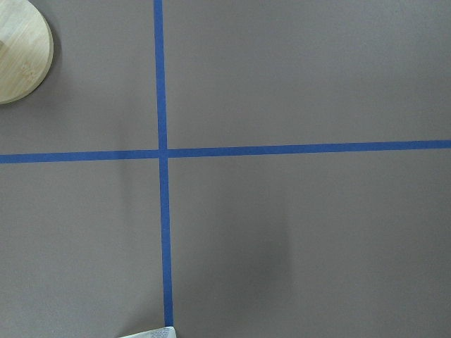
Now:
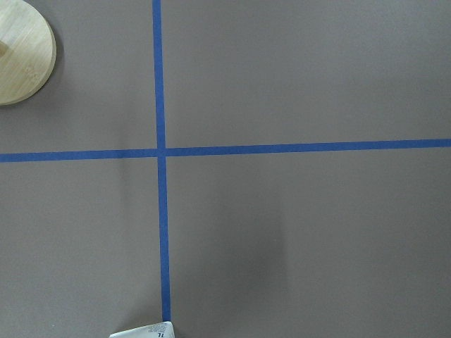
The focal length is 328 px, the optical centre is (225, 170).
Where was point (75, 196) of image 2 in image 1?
[74, 199]
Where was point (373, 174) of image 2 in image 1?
[380, 176]
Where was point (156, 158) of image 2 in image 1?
[157, 160]
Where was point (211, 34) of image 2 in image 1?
[214, 30]
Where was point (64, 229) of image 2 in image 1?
[63, 232]
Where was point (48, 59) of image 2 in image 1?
[45, 57]
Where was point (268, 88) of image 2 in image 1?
[273, 87]
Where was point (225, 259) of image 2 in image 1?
[229, 263]
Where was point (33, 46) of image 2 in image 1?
[29, 42]
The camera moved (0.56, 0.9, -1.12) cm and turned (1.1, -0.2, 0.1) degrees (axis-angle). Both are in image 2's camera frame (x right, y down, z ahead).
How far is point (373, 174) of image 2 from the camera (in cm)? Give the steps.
In image 1: (380, 176)
Lens distortion: small
Corrected for the turn = (380, 176) rotated by (-1.1, 0.2, -0.1) degrees = (382, 182)
Shift in x = 382 - 373 = 9 px, too small to triangulate
Depth by eye ≈ 39.6 cm
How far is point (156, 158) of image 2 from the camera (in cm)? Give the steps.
In image 1: (157, 160)
Lens distortion: small
Corrected for the turn = (157, 160) rotated by (-1.1, 0.2, -0.1) degrees = (158, 166)
Shift in y = 166 - 158 = 8 px, too small to triangulate
Depth by eye ≈ 38.6 cm
